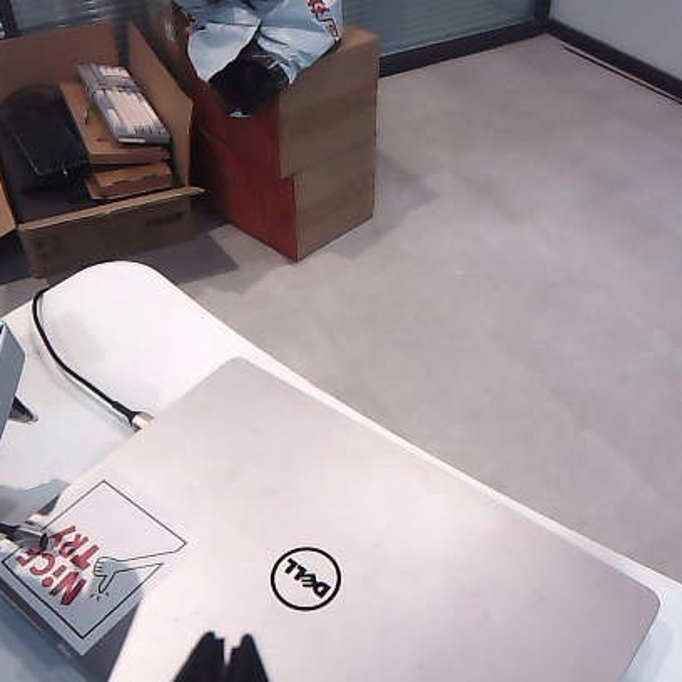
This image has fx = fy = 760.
(1) Is the breadth of the sticker seen at <109, 550> smaller than 2in?
Solution: no
